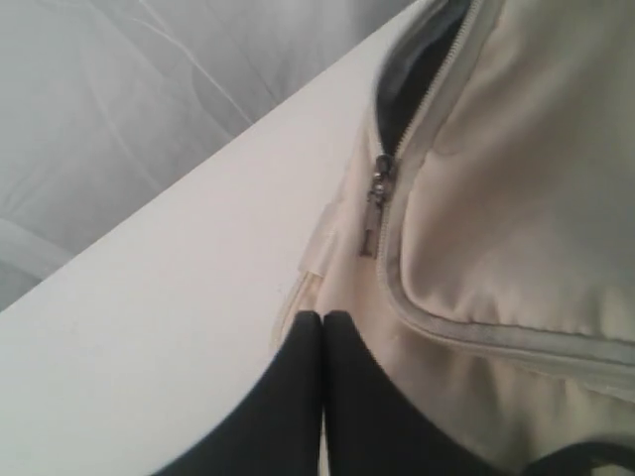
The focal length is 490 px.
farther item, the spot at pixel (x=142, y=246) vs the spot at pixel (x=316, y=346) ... The spot at pixel (x=142, y=246)
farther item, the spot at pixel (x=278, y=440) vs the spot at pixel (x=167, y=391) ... The spot at pixel (x=167, y=391)
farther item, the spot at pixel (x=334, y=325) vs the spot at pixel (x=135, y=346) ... The spot at pixel (x=135, y=346)
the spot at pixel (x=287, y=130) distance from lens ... 22.7 inches
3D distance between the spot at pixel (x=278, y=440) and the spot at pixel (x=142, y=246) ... 21.1 inches
